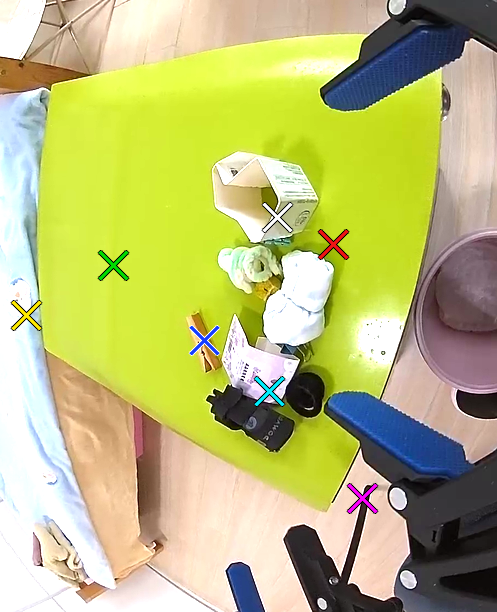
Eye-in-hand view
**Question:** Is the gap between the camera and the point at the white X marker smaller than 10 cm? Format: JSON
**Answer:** {"value": false}

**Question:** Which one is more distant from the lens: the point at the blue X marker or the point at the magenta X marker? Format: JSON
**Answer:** {"value": "point at the magenta X marker"}

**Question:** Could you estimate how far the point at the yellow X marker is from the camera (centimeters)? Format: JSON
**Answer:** {"value_cm": 56.7}

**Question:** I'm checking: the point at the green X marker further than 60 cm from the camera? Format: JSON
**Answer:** {"value": false}

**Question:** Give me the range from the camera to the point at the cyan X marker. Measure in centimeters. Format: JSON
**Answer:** {"value_cm": 30.1}

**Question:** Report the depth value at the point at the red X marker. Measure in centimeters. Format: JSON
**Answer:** {"value_cm": 25.3}

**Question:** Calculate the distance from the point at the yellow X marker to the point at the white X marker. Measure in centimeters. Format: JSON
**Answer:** {"value_cm": 58.4}

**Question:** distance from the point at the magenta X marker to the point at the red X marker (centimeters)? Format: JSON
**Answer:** {"value_cm": 72.5}

